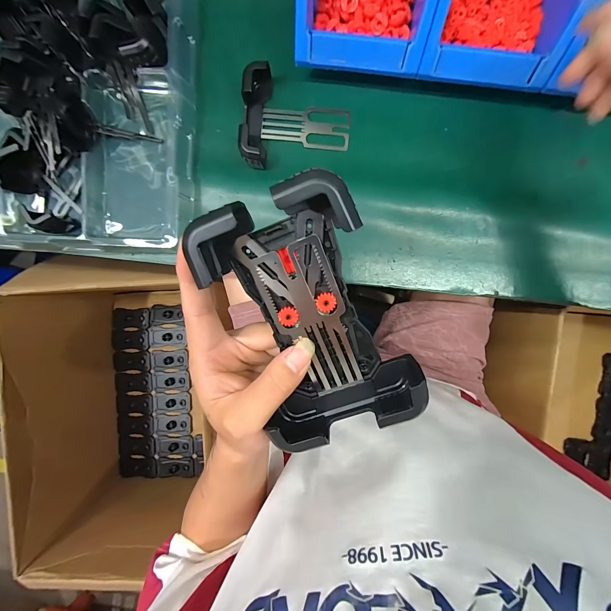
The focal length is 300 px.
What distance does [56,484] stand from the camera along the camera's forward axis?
2.309 ft

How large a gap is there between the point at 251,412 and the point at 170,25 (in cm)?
39.0

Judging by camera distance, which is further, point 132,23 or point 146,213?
point 146,213

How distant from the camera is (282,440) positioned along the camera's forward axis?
17.2cm

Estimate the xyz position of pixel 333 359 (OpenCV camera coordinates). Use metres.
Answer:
(0.018, 0.034, 0.188)

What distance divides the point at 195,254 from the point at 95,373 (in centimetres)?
89.7

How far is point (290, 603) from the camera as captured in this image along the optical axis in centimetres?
19.3

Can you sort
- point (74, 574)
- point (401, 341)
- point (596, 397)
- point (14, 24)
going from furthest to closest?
point (596, 397), point (74, 574), point (401, 341), point (14, 24)

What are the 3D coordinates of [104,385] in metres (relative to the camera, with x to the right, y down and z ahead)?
(-0.583, 0.231, 0.858)

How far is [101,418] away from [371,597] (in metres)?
0.920

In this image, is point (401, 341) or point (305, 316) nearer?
point (305, 316)

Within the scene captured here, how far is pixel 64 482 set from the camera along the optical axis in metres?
0.726

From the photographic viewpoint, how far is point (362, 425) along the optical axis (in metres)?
0.337

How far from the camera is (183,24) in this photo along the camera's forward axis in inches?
12.20

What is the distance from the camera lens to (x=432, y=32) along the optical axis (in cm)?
26.4

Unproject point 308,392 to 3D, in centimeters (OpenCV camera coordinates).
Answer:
(0.2, 5.7, 19.5)

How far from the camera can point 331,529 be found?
0.236 m

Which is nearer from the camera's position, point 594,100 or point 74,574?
point 594,100

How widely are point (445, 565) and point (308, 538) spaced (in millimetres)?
101

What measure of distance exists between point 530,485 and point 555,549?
0.050 meters

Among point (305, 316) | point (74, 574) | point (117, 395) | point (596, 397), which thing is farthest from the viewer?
point (117, 395)

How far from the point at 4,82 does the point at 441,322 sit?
0.598 m

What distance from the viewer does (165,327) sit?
879mm
